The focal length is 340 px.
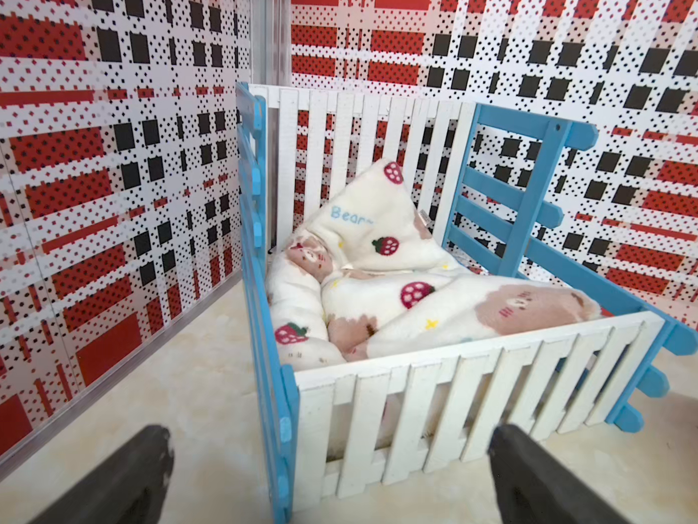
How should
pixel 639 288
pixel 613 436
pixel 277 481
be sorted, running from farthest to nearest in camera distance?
pixel 639 288 > pixel 613 436 > pixel 277 481

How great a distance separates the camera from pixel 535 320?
25.2cm

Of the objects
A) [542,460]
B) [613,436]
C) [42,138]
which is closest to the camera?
[542,460]

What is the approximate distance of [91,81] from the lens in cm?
25.4

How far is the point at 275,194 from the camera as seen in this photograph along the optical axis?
388 mm

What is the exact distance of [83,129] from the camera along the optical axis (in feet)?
0.842

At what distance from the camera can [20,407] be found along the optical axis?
26.0 centimetres

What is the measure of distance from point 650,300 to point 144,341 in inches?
25.54

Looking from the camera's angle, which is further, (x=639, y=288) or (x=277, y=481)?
(x=639, y=288)

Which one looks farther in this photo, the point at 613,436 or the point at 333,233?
the point at 333,233

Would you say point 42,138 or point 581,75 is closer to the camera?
point 42,138

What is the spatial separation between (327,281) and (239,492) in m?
0.208

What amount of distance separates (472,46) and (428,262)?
0.249 metres

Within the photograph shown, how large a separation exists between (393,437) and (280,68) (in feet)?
1.468

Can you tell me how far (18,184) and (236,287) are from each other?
22.0 cm

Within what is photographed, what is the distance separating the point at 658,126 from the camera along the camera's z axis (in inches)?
15.82

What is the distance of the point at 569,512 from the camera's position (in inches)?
2.74

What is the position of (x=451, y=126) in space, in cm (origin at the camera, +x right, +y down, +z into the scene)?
(13.1, -16.5, 44.7)

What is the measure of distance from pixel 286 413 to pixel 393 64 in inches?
16.92

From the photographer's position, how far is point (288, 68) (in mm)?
474

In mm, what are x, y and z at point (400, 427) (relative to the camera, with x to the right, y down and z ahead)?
(30, 92, 208)

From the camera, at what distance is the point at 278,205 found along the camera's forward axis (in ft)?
1.264

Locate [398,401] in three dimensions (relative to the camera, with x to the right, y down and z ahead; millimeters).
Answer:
(28, 77, 206)
